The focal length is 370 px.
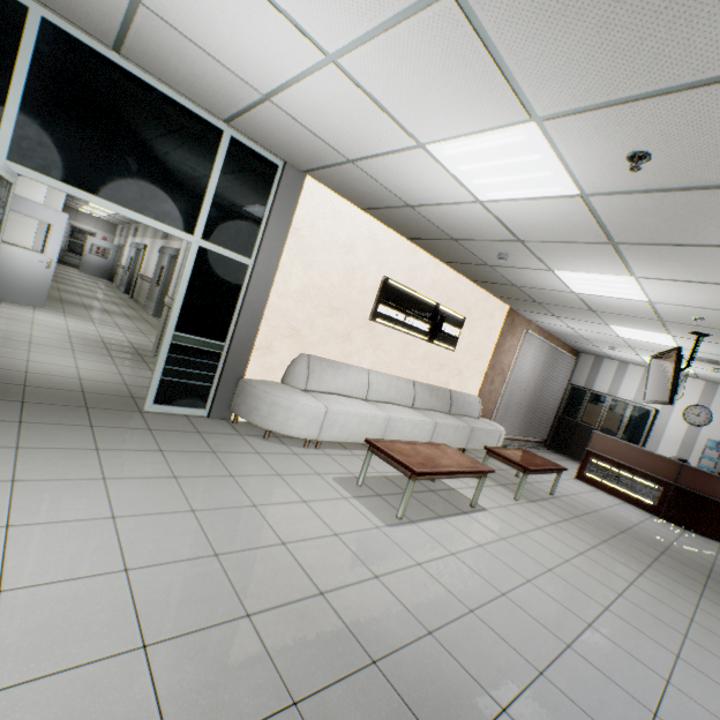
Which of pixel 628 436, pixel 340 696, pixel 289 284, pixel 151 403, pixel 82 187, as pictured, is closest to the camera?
pixel 340 696

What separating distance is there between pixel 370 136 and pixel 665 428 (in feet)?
37.4

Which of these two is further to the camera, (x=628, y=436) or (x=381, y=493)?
(x=628, y=436)

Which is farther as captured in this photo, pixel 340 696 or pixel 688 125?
pixel 688 125

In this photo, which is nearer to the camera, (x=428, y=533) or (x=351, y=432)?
(x=428, y=533)

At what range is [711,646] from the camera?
3.18 m

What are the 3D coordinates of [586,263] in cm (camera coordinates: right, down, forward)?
(277, -117, 451)

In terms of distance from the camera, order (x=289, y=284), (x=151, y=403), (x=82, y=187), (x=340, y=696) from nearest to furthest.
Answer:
1. (x=340, y=696)
2. (x=82, y=187)
3. (x=151, y=403)
4. (x=289, y=284)

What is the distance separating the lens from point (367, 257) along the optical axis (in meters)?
5.62

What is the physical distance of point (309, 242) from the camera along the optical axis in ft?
16.2

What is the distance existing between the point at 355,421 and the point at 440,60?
3.93 m

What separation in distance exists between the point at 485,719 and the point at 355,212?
525 centimetres

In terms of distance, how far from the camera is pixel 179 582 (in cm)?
203

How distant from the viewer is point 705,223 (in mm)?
2917

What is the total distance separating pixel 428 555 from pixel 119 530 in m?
2.33

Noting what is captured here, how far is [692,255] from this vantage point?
137 inches

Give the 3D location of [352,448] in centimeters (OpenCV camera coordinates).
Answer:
(-11, 129, 537)

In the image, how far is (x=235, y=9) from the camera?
91.8 inches

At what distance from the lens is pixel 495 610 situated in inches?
106

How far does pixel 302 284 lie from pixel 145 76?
2571 mm

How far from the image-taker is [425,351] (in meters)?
7.07

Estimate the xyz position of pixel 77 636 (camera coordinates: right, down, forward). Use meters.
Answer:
(-1.21, 1.19, 1.58)

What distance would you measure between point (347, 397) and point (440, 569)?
3.05 m
